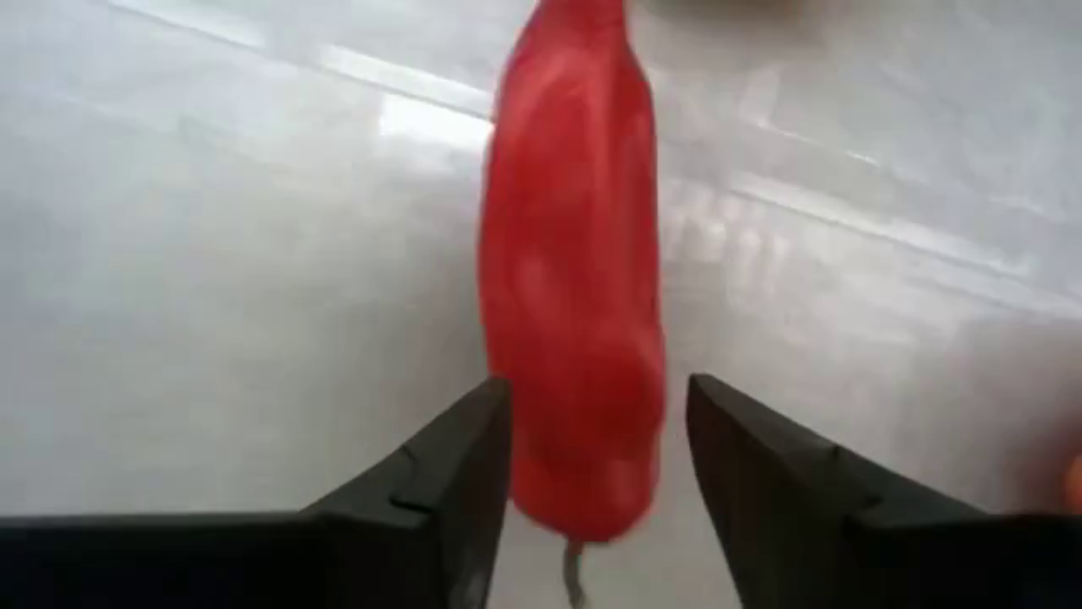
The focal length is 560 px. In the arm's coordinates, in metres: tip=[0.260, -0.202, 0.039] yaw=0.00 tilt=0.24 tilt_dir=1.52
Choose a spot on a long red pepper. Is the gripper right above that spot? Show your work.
Long red pepper: at (573, 288)
Where the gripper would land: (597, 390)
Error right in the image ≈ -0.005 m
Error up in the image ≈ 0.023 m
Image right, in the arm's axes = (cos(yaw), sin(yaw)) = (cos(0.00), sin(0.00)) = (1.000, 0.000)
Image up, in the arm's axes = (-sin(yaw), cos(yaw)) = (0.000, 1.000)
Move = error right × image right + error up × image up = -0.005 × (1.000, 0.000) + 0.023 × (0.000, 1.000) = (-0.005, 0.023) m
New position = tip + move = (0.260, -0.202) + (-0.005, 0.023) = (0.255, -0.179) m
Length of the move = √((-0.005)² + 0.023²) = 0.024 m
Lined up (within 0.02 m)? 0.024 ≥ 0.02, so no
